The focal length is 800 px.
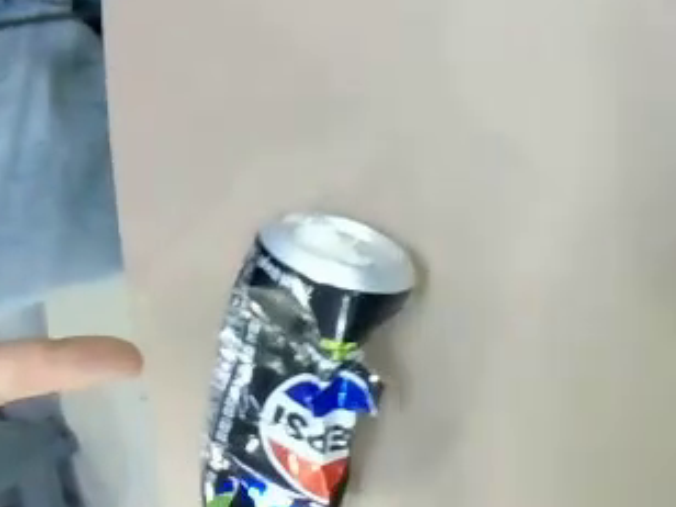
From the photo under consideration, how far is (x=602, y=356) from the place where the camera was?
246mm

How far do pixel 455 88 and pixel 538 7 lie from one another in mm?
38

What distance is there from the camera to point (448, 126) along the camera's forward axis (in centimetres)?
26.0

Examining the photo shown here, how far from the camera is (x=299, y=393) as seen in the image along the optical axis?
0.823 ft

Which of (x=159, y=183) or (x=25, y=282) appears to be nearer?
(x=159, y=183)

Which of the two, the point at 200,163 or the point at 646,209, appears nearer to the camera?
the point at 646,209

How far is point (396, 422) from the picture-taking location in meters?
0.28

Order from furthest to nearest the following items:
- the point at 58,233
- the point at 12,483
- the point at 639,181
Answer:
the point at 12,483 > the point at 58,233 > the point at 639,181

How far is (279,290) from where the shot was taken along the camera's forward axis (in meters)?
0.24

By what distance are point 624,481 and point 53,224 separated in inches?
12.64

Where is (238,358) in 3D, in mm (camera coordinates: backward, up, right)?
(-258, -34, -33)

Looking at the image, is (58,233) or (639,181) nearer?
(639,181)

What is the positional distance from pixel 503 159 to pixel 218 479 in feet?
0.48

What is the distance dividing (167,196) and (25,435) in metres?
1.52

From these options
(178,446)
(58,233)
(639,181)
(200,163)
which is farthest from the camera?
(58,233)

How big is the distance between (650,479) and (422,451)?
0.08 meters

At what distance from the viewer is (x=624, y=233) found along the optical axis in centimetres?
23.7

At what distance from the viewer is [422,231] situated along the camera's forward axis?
0.884ft

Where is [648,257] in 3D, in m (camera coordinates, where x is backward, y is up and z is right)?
(-0.235, 0.000, 0.096)

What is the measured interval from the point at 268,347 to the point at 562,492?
11.2 cm

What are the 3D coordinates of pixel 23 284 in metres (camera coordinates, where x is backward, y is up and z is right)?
(-0.430, -0.015, -0.179)

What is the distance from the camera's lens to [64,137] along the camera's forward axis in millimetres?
403

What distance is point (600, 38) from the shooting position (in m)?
0.23
